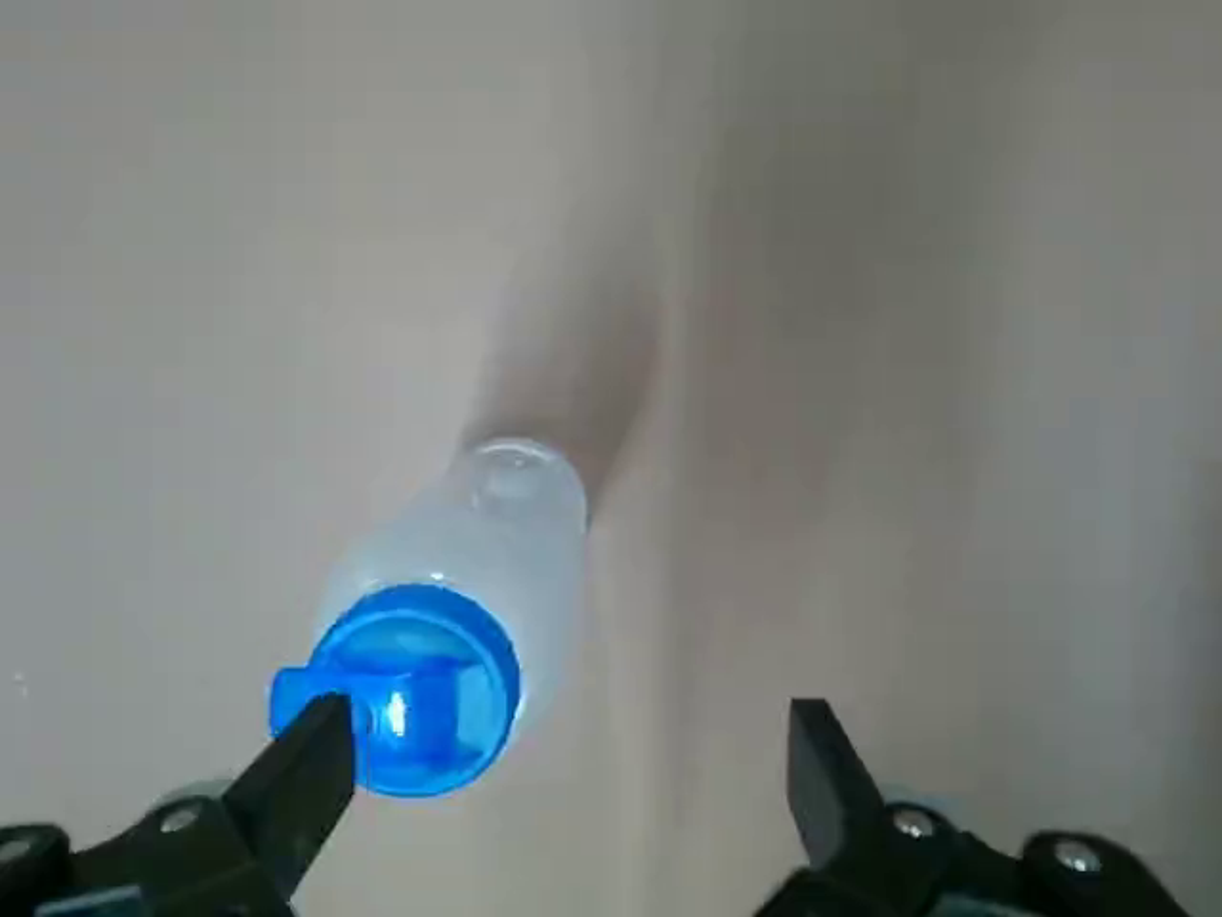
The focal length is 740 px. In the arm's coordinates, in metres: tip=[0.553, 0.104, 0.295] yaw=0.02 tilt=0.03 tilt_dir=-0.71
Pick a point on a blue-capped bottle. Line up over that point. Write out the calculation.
Blue-capped bottle: at (451, 606)
Spot straight below the gripper: (597, 482)
Gap right in the image ≈ -0.040 m
Gap up in the image ≈ 0.000 m
Image right, in the arm's axes = (cos(yaw), sin(yaw)) = (cos(0.02), sin(0.02)) = (1.000, 0.020)
Image up, in the arm's axes = (-sin(yaw), cos(yaw)) = (-0.020, 1.000)
Move = gap right * image right + gap up * image up = -0.040 * (1.000, 0.020) + 0.000 * (-0.020, 1.000) = (-0.040, -0.001) m
Goal = tip + move = (0.553, 0.104) + (-0.040, -0.001) = (0.513, 0.103) m
Length of the move = sqrt((-0.040)^2 + (-0.001)^2) = 0.040 m
Lined up to begin with (within 0.02 m)? 0.040 >= 0.02, so no
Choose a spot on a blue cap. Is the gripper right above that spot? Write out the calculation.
Blue cap: at (422, 660)
Spot straight below the gripper: (597, 482)
Gap right in the image ≈ -0.045 m
Gap up in the image ≈ -0.012 m
Image right, in the arm's axes = (cos(yaw), sin(yaw)) = (cos(0.02), sin(0.02)) = (1.000, 0.020)
Image up, in the arm's axes = (-sin(yaw), cos(yaw)) = (-0.020, 1.000)
Move = gap right * image right + gap up * image up = -0.045 * (1.000, 0.020) + (-0.012) * (-0.020, 1.000) = (-0.045, -0.013) m
Goal = tip + move = (0.553, 0.104) + (-0.045, -0.013) = (0.508, 0.091) m
Length of the move = sqrt((-0.045)^2 + (-0.013)^2) = 0.047 m
Lined up (within 0.02 m)? 0.047 >= 0.02, so no
